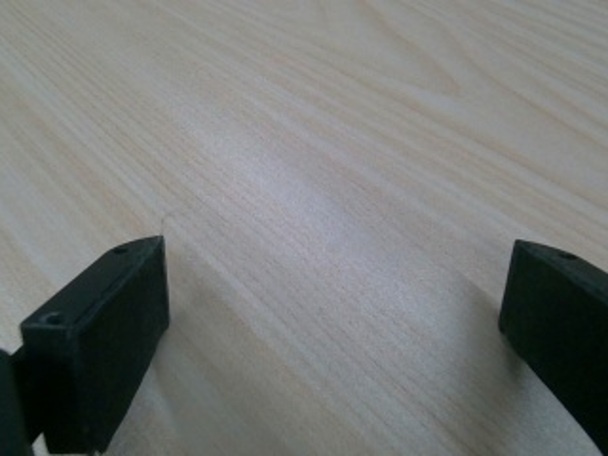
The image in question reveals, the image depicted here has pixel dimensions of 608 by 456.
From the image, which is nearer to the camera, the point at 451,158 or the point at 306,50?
the point at 451,158

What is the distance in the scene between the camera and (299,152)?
0.418 feet

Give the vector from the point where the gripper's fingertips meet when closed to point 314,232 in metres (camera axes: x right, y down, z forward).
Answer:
(-0.003, -0.005, 0.002)

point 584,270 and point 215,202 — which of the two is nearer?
point 584,270

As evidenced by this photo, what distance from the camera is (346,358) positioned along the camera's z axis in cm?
9.8

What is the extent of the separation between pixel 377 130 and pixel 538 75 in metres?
0.065

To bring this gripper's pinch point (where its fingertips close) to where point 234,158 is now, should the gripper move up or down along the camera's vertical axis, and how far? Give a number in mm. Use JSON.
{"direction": "up", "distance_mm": 28}

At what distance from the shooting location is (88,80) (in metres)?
0.141

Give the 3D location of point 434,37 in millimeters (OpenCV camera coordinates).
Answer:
(49, -71, 155)

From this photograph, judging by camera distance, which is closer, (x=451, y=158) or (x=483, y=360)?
(x=483, y=360)

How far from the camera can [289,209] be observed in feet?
0.386

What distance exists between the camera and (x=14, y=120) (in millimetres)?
131

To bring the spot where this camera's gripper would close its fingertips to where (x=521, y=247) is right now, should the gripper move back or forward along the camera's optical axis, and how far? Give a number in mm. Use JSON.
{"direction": "back", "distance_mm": 30}

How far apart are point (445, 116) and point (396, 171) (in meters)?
0.029

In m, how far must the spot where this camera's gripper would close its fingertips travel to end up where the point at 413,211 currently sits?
0.028

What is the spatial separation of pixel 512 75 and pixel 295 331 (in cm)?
11.8

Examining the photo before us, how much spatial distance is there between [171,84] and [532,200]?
121 mm

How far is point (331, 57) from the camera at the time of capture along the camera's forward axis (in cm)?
14.8

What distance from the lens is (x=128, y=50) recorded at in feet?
0.486

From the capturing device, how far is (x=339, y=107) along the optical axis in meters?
0.137

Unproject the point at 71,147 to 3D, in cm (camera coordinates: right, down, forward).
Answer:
(-7.3, -2.5, 12.7)

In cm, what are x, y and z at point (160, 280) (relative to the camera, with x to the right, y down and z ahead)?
(-2.9, 1.1, 8.3)

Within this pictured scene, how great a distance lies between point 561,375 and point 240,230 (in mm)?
79

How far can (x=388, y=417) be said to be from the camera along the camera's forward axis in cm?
9.3

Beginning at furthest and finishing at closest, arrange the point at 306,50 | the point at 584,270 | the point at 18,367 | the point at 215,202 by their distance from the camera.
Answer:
the point at 306,50, the point at 215,202, the point at 584,270, the point at 18,367

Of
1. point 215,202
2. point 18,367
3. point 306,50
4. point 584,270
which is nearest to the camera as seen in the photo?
point 18,367

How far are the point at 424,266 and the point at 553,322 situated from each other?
0.038 metres
